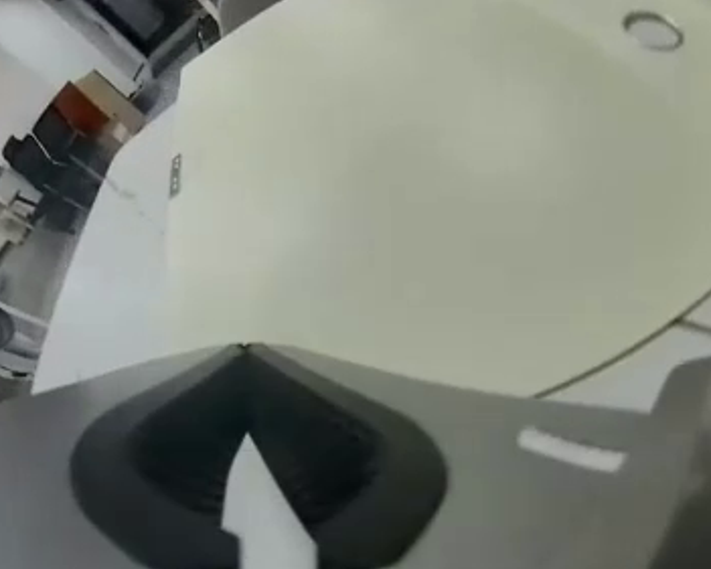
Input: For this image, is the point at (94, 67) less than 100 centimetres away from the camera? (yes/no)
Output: no
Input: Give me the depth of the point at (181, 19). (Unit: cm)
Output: roughly 308.9 centimetres
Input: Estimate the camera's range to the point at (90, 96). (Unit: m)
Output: roughly 1.858 metres
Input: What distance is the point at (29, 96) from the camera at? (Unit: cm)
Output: roughly 147.3 centimetres
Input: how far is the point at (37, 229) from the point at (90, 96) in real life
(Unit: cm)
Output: roughly 191.5 centimetres
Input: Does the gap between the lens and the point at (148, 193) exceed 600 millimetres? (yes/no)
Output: no
